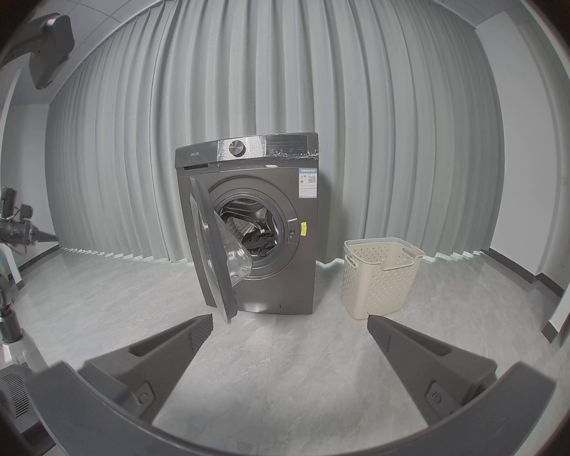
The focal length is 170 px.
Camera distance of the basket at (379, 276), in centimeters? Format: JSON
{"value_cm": 65.1}
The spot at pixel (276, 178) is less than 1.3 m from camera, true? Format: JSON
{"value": true}
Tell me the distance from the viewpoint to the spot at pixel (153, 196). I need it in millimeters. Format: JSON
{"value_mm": 1179}
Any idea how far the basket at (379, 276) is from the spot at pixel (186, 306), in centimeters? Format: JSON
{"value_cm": 105.4}
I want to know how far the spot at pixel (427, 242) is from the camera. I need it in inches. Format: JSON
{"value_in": 46.9}
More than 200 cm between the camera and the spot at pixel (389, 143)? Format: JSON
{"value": false}
